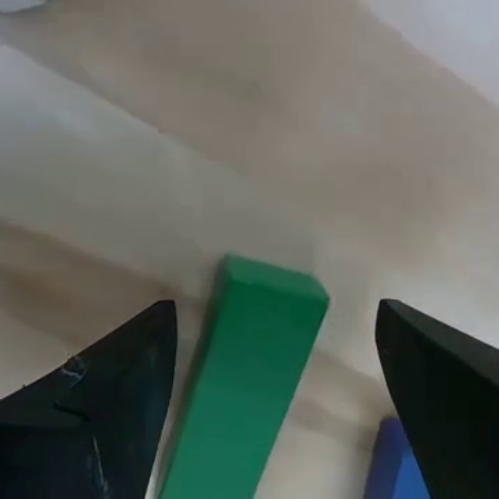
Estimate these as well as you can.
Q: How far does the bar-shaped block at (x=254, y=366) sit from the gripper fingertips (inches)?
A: around 0.5 inches
